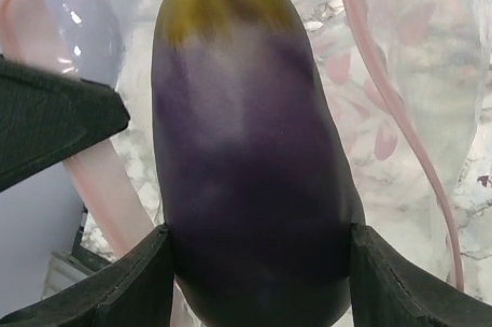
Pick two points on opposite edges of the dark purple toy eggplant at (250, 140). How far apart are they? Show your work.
Real size ≈ 5.6 cm
Edge pixels: (156, 160), (333, 123)
Apparent size = √((333 − 156)² + (160 − 123)²) = 181 px
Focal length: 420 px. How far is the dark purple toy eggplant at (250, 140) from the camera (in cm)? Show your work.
Depth = focal length × real size ÷ apparent size = 420 × 5.6 ÷ 181 = 13.0 cm
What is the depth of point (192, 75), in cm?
11.5
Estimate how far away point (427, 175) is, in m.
0.36
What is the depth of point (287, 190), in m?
0.12
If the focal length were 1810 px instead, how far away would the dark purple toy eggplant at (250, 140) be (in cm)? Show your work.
Depth = focal length × real size ÷ apparent size = 1810 × 5.6 ÷ 181 = 56.0 cm
